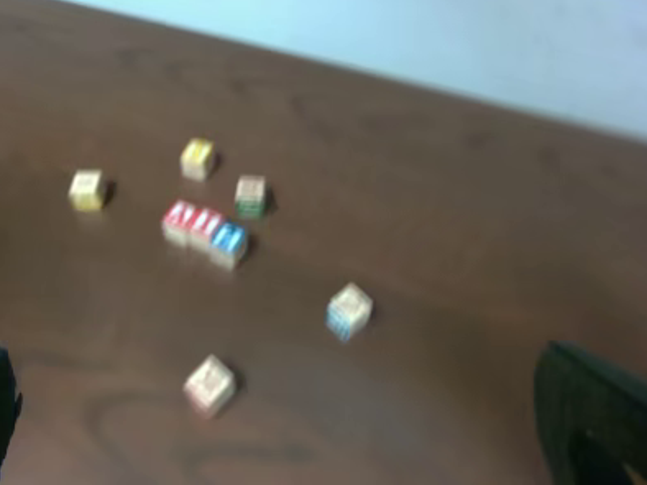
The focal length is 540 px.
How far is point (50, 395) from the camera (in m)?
0.481
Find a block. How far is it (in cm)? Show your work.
Location: (348, 309)
Opposite edges: (331, 330), (366, 295)
Apparent size = √((366 − 331)² + (330 − 295)²) = 49 px
Real size ≈ 4.8 cm
Depth = focal length × real size ÷ apparent size = 540 × 4.8 ÷ 49 = 52.9 cm
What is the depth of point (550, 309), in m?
0.528
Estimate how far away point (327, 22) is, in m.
0.797
